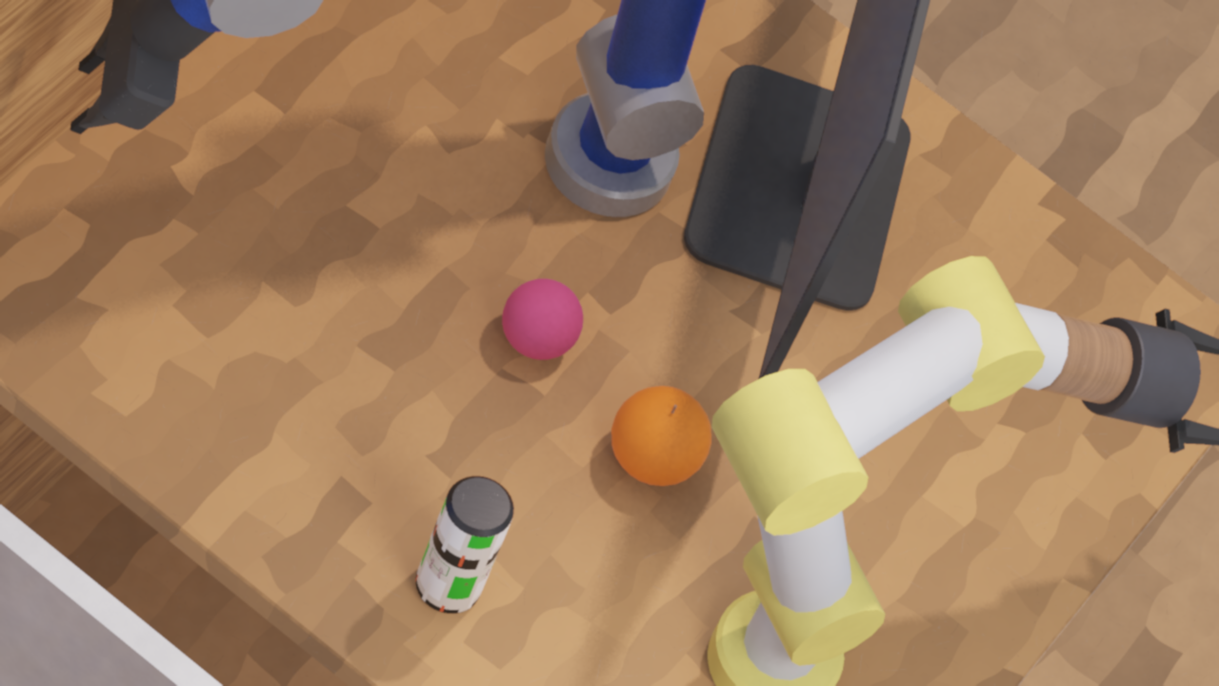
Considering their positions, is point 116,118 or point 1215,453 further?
point 1215,453

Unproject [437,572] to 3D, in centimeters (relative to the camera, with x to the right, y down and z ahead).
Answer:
(-13.3, 17.7, 285.1)

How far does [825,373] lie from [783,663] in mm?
325

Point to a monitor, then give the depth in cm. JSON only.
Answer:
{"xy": [810, 172], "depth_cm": 318.8}

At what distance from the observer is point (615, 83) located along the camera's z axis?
119.20 inches

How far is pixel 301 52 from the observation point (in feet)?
10.344

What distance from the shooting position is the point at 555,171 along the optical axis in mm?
3126

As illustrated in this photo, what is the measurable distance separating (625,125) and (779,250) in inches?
8.06

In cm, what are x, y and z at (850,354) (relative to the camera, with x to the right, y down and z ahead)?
(20.4, 1.0, 311.7)

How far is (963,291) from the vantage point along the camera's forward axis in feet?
8.988

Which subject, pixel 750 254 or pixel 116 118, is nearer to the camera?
pixel 116 118

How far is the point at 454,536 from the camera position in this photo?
9.189 feet

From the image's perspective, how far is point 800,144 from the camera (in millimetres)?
3211

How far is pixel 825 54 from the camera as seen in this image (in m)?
3.284

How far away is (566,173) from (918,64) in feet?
3.964

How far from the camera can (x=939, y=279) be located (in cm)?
274.6

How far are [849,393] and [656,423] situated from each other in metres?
0.376

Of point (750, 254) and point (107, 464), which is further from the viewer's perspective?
point (750, 254)
